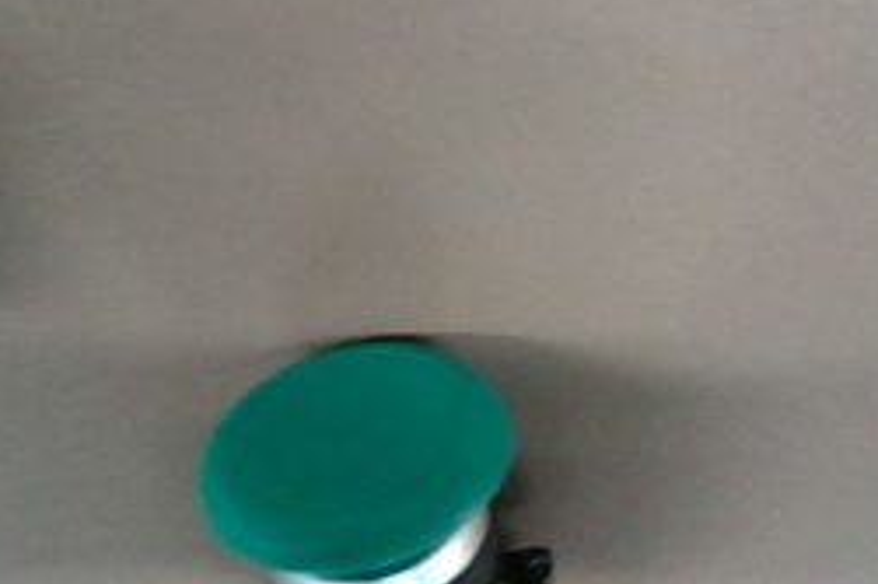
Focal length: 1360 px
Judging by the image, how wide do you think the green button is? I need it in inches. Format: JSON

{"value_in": 1.5}

